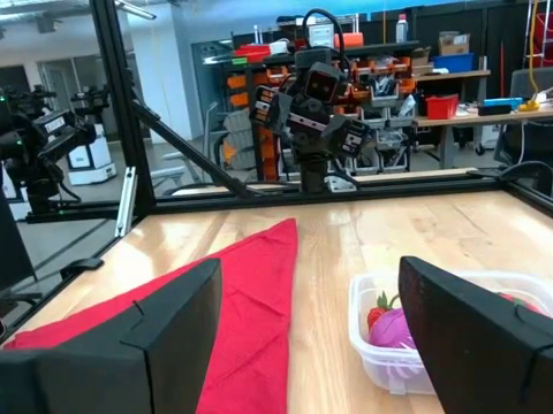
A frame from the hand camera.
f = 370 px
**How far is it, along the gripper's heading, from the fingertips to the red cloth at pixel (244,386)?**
~14 cm

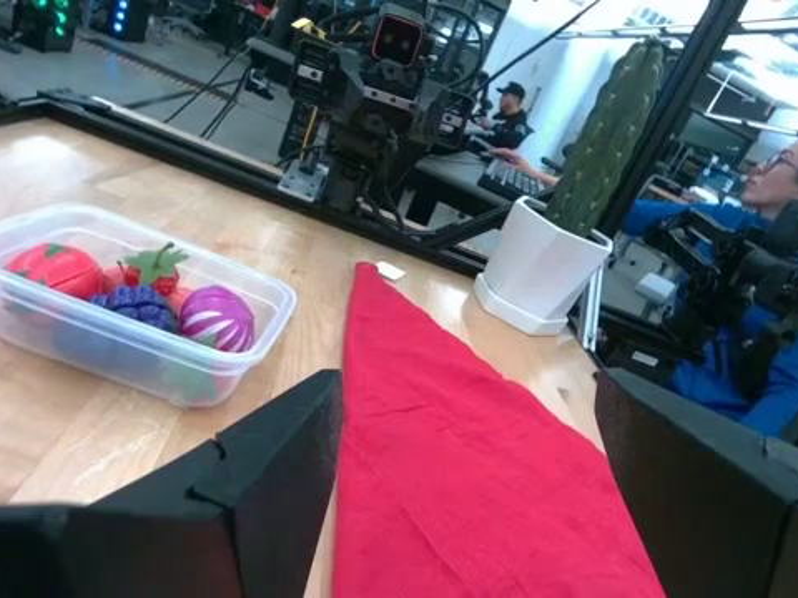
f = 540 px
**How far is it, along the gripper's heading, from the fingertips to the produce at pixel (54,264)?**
~20 cm

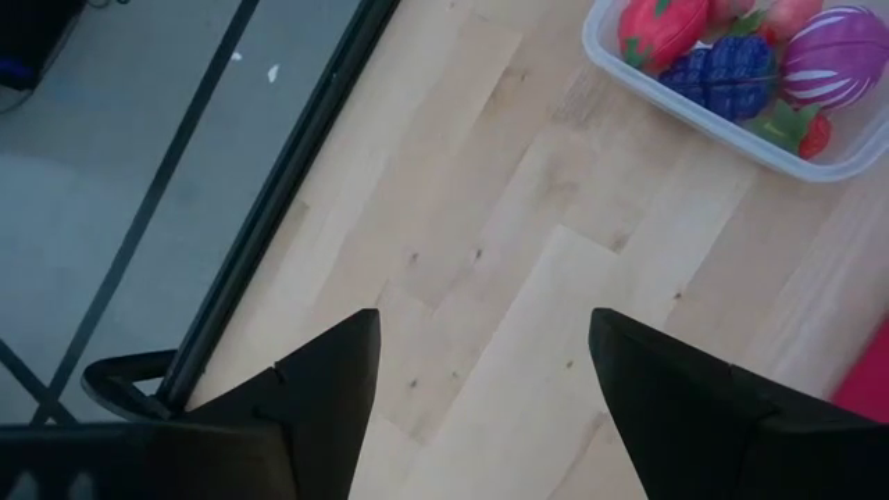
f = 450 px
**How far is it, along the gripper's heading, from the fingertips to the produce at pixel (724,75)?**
~18 cm

